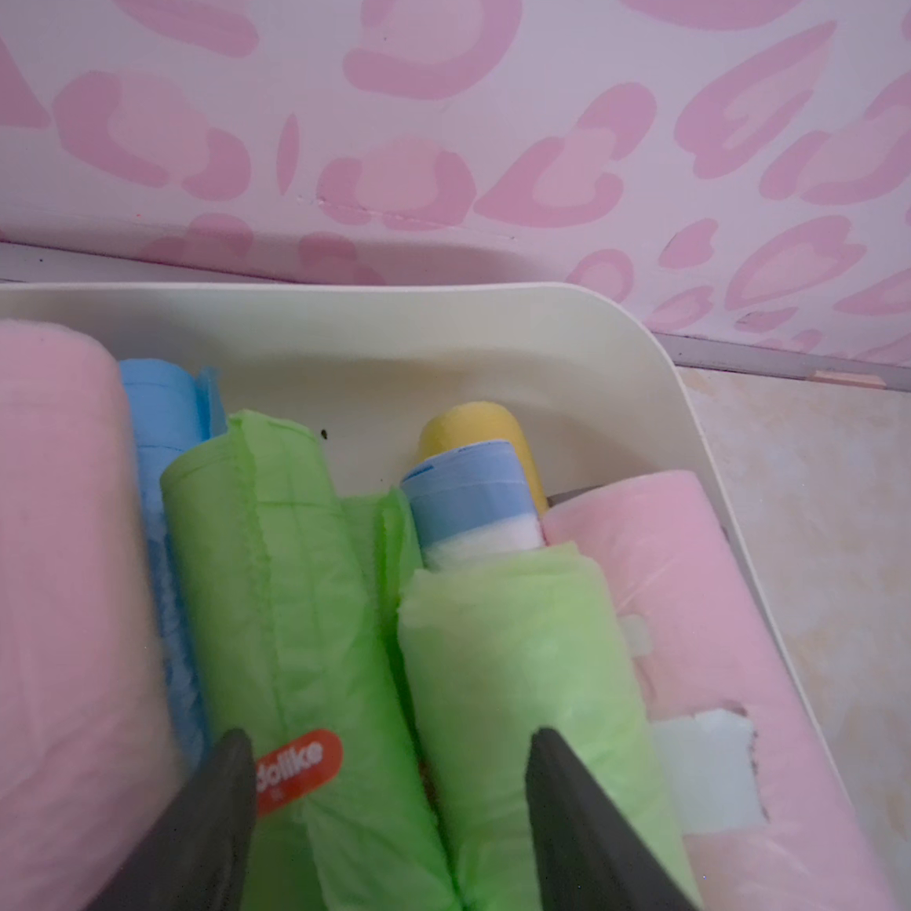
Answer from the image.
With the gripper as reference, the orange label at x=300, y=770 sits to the left.
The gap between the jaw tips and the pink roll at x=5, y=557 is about 3 inches.
